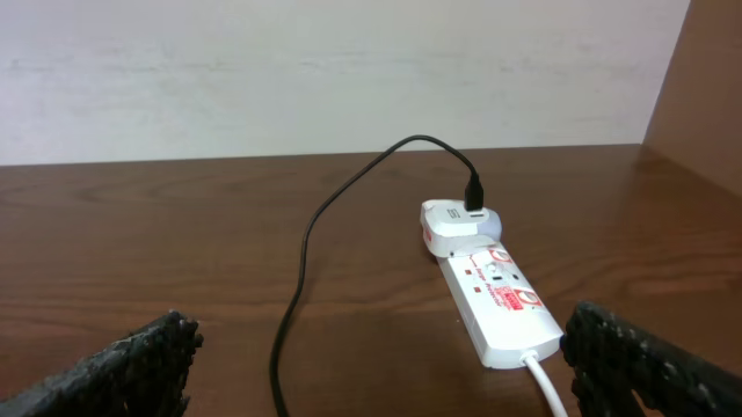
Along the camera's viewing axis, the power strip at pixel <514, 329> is 0.278 meters out.
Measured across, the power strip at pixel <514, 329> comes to 0.064 meters.
